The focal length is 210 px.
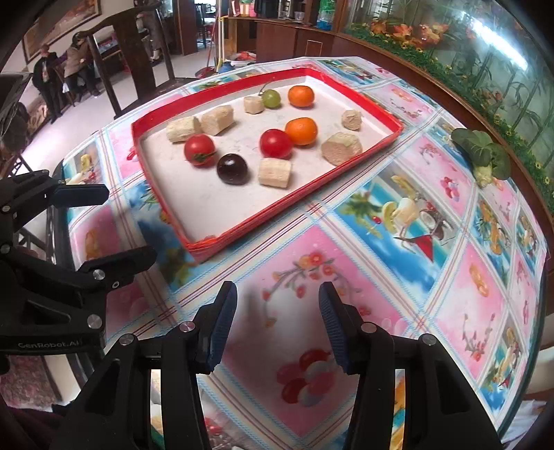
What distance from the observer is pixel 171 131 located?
0.190 metres

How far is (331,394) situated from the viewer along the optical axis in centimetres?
11.4

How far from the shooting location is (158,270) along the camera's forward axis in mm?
145

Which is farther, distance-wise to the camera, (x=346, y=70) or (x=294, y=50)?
(x=294, y=50)

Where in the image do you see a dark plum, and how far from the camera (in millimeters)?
[233,168], 167 millimeters

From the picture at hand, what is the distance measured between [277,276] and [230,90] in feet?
0.837

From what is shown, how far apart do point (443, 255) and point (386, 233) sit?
0.077 metres

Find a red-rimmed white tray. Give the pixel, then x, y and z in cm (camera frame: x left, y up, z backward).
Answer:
(339, 166), at (-5.4, 5.4, -16.7)

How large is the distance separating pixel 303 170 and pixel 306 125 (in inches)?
1.86

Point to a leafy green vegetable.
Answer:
[483,154]

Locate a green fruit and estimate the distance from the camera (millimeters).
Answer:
[270, 98], 235 millimeters

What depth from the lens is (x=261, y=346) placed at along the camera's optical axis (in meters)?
0.129

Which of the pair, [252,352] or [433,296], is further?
[433,296]

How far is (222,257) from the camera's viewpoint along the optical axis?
0.513ft

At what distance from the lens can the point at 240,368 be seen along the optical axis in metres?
0.120

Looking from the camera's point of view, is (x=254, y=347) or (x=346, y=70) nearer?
(x=254, y=347)

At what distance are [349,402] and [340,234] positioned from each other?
0.138 m

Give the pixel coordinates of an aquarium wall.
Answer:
(484, 52)

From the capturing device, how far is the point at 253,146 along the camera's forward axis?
209 millimetres

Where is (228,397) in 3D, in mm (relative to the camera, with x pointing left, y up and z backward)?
(31, -111, -108)

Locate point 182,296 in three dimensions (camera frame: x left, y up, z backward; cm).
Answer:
(6.7, -4.7, -13.9)

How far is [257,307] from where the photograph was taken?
0.465 feet
